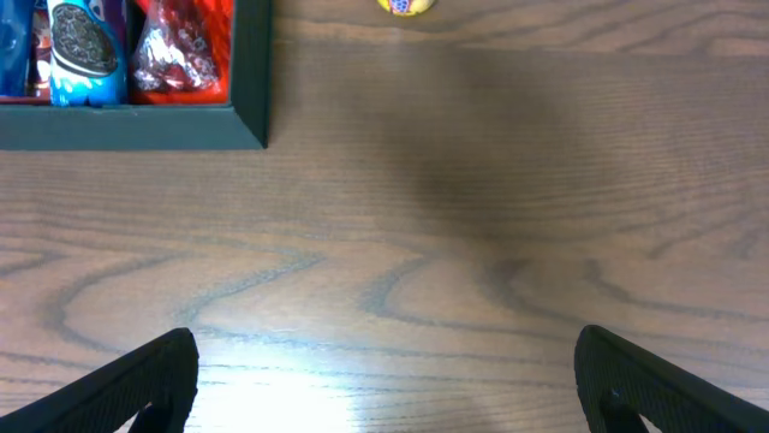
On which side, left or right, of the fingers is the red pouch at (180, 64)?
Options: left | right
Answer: left
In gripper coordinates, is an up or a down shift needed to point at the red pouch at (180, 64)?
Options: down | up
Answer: up
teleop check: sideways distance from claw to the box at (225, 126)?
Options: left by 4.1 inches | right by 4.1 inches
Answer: left by 4.1 inches
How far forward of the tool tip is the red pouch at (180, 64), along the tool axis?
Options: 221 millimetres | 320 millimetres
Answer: 221 millimetres
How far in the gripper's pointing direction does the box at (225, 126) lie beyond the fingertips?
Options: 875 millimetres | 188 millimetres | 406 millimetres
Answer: 188 millimetres
